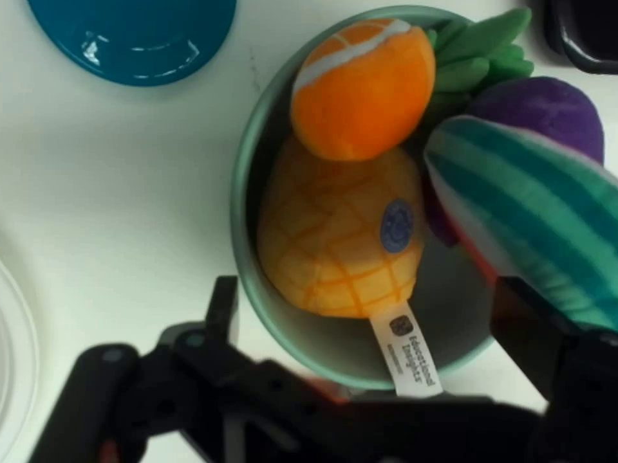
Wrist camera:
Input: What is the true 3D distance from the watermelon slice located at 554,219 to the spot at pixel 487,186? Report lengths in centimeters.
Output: 2.3 cm
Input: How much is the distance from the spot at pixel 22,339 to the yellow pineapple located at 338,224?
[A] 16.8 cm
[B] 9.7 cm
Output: [A]
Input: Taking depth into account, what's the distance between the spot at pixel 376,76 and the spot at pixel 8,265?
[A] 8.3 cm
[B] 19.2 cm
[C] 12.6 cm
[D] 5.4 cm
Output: [B]
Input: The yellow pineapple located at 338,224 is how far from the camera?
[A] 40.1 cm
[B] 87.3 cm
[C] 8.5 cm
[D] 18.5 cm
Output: [D]
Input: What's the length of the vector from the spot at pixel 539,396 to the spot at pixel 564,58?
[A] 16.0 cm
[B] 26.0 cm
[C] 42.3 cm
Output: [B]
